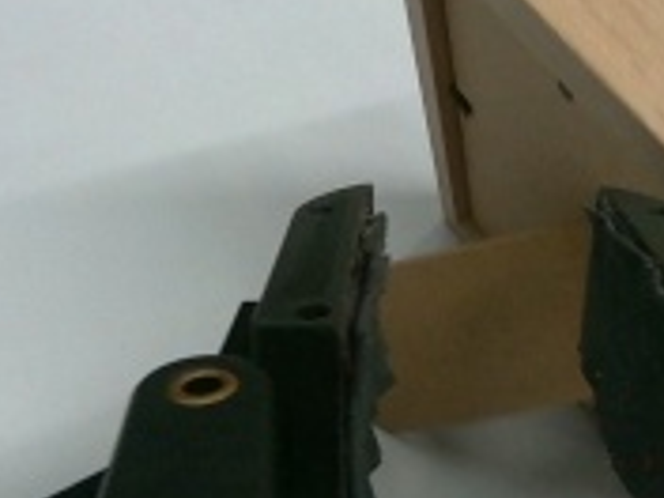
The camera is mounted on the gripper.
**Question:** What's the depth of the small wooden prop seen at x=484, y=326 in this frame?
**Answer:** That's 0.162 m.

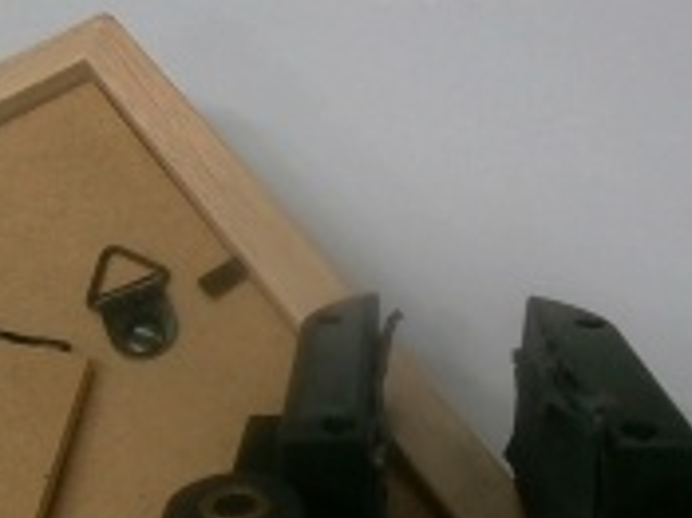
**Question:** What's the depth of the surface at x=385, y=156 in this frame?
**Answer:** That's 0.172 m.

